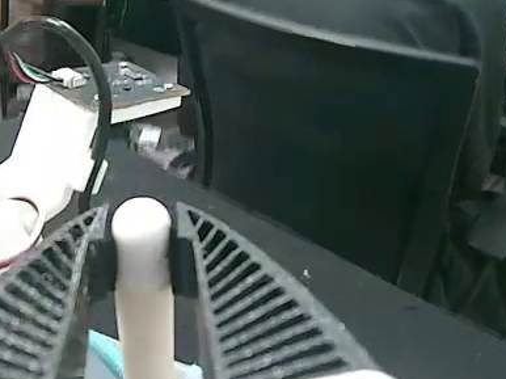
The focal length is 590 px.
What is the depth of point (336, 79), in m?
0.662
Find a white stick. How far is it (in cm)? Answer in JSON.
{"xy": [143, 308], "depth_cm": 12.5}
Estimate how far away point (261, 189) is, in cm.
78.6
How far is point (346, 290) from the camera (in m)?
0.481
